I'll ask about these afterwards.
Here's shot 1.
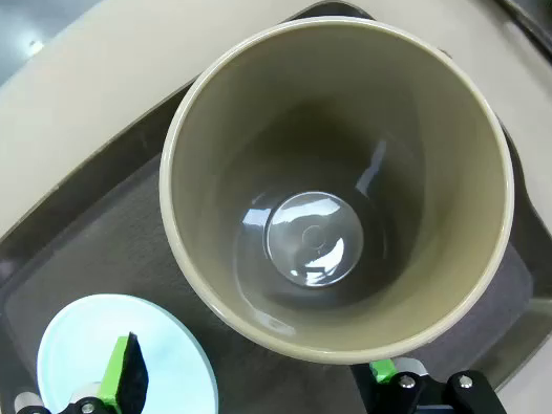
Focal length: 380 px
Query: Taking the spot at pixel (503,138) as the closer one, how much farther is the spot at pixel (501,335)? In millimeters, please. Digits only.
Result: 140
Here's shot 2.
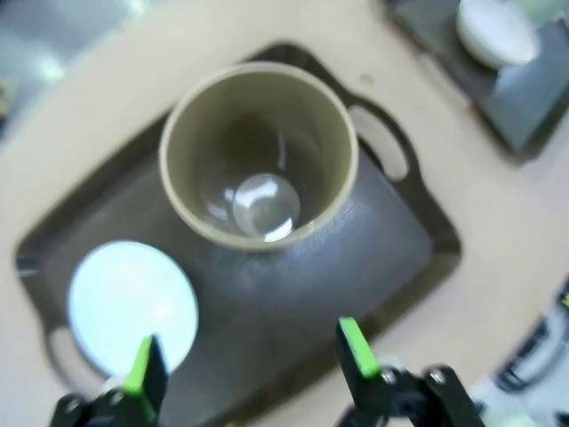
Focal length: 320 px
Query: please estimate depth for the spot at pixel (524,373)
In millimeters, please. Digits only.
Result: 412
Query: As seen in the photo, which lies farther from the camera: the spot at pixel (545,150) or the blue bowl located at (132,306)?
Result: spot at pixel (545,150)
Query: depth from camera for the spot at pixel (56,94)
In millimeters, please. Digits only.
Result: 319
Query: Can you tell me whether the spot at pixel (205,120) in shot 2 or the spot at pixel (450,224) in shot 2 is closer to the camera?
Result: spot at pixel (205,120) in shot 2
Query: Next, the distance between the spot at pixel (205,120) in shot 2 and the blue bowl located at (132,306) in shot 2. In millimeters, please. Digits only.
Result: 186
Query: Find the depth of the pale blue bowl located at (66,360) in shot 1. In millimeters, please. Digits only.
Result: 197
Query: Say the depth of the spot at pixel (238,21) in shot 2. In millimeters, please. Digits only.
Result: 329
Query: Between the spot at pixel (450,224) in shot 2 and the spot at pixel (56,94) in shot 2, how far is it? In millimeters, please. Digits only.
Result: 473
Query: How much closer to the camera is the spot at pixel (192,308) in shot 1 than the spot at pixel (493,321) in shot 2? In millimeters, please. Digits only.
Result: 48
